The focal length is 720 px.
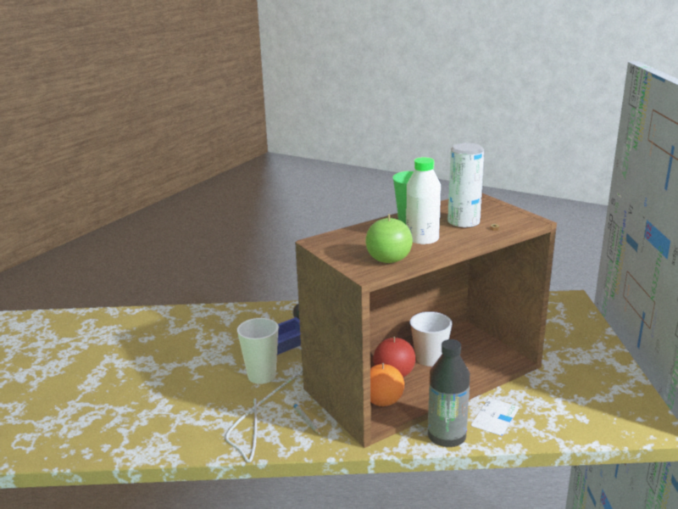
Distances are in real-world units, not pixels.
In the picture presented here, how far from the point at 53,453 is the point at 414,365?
0.617 metres

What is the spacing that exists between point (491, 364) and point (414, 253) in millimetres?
333

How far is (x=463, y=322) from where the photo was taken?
1.463 metres

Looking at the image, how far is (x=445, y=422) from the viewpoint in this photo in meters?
1.121

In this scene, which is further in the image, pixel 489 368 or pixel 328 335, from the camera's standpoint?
pixel 489 368

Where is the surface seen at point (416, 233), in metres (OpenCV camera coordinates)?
(0.124, -0.033, 1.146)

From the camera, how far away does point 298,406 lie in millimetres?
1235

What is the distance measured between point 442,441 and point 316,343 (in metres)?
0.257

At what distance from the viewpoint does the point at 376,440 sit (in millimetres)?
1155

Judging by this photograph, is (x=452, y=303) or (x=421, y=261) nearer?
(x=421, y=261)

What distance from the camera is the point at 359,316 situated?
104.9 centimetres

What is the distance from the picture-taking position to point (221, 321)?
1522 mm

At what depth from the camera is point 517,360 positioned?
4.373 ft

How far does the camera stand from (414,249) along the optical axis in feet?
3.708

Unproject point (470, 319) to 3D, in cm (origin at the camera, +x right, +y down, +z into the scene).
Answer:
(26.7, 13.2, 145.8)

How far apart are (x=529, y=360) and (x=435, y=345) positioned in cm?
18.5

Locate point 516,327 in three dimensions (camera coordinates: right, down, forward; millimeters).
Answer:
(332, 136, 1345)

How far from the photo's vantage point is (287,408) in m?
1.243

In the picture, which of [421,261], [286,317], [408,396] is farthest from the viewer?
[286,317]

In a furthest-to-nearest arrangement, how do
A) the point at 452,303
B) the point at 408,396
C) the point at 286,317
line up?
the point at 286,317 > the point at 452,303 > the point at 408,396

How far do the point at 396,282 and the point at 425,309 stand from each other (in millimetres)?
353

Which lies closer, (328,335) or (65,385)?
(328,335)

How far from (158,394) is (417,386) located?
0.463 meters
